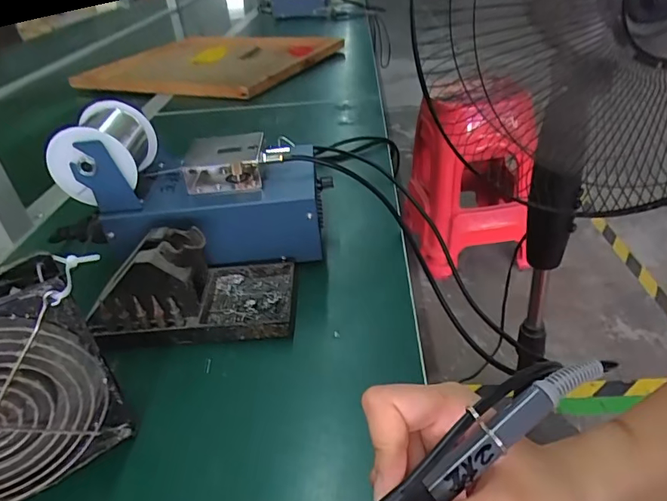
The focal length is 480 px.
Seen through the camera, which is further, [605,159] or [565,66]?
[605,159]

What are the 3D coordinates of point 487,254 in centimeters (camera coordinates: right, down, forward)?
(49.6, 1.3, 155.9)

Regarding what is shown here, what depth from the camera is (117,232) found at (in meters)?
0.40

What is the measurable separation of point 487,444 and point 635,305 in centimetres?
150.9

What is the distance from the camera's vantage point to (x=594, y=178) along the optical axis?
592mm

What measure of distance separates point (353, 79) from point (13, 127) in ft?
2.75

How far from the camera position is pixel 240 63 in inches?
47.15

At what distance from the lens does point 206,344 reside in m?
0.36

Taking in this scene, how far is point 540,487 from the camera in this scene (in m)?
0.20

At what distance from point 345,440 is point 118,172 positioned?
0.27 metres

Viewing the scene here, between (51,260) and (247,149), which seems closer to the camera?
(51,260)

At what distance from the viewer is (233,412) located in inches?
12.12

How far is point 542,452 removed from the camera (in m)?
0.23

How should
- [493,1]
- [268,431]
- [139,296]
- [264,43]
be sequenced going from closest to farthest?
[268,431], [139,296], [493,1], [264,43]

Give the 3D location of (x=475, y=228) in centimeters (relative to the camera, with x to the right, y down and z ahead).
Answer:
(44.4, -7.0, 150.7)

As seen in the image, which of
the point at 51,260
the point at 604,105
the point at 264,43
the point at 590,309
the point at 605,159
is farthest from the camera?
the point at 590,309

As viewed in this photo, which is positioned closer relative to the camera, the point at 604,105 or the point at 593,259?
the point at 604,105

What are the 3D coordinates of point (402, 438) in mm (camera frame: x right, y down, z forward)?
(29, 79, 202)

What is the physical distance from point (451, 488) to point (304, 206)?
0.25 meters

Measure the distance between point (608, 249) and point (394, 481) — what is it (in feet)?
5.49

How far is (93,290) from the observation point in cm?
41.5

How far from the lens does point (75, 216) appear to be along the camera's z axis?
1.449 feet

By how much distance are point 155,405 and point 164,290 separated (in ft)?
0.26
